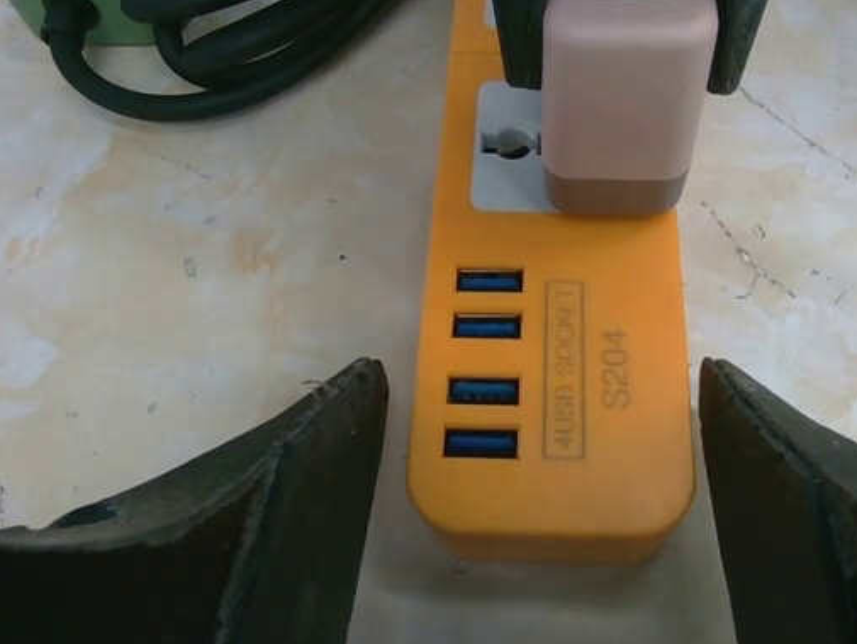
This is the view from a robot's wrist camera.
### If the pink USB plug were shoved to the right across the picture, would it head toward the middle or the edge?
The edge

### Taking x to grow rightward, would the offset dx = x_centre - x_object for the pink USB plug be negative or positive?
Negative

